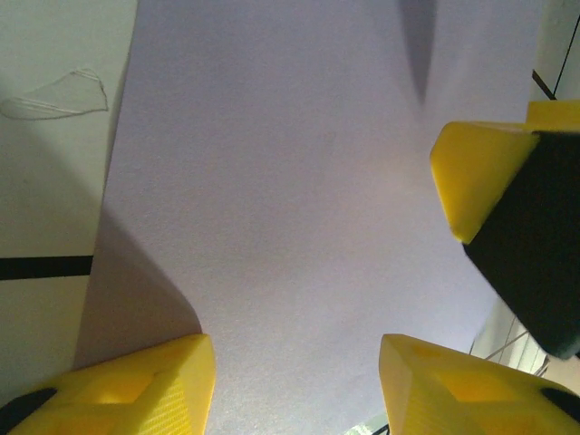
> In terms of distance to the camera, which is greater: the spot at [388, 62] or the spot at [33, 359]?
The spot at [388, 62]
> how far away is the spot at [324, 316] from the camera in this shot
Measure in centimetres.
12.6 cm
> Camera-to-spot at [197, 184] range? Measure in centimetres.
7.9 cm
> Find the depth of the spot at [169, 333]. Measure in centimetres.
8.5 cm
> Work out how far the spot at [527, 59] is from the camera's viewpoint. Measure in centimetres.
18.3 cm
> Camera distance of the spot at [346, 331]? Measure in centimetres.
13.9 cm
